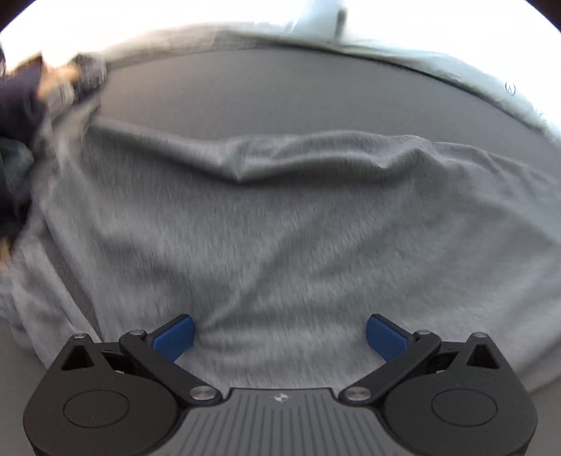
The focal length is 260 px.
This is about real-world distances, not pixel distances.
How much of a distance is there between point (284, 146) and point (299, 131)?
4.7 cm

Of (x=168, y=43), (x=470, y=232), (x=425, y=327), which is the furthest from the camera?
(x=168, y=43)

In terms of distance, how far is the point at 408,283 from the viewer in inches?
6.37

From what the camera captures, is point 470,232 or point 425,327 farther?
point 470,232

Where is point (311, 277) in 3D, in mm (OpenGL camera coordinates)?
(21, -14, -164)

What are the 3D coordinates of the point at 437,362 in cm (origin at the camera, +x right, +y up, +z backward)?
(5.9, -4.0, -7.8)

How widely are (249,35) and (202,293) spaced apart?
450 millimetres

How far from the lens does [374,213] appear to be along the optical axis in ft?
0.61

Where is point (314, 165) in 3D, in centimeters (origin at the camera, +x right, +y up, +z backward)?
(2.8, 6.9, -19.2)

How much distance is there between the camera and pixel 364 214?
0.612ft

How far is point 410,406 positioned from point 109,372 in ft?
0.27

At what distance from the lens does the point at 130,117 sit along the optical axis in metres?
0.26

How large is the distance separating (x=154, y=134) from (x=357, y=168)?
169mm

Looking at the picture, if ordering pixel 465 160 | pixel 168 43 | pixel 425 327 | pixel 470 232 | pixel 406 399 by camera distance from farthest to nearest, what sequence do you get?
1. pixel 168 43
2. pixel 465 160
3. pixel 470 232
4. pixel 425 327
5. pixel 406 399

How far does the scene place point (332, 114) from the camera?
253 millimetres

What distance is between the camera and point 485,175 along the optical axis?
8.09 inches

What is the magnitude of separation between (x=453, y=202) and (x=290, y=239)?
150 mm

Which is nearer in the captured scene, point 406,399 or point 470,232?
point 406,399

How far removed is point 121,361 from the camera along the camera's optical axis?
0.259 feet

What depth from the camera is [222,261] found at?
0.546ft

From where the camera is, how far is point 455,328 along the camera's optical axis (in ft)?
0.47

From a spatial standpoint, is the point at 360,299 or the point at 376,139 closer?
the point at 360,299

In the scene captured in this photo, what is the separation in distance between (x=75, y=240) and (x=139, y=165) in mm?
84
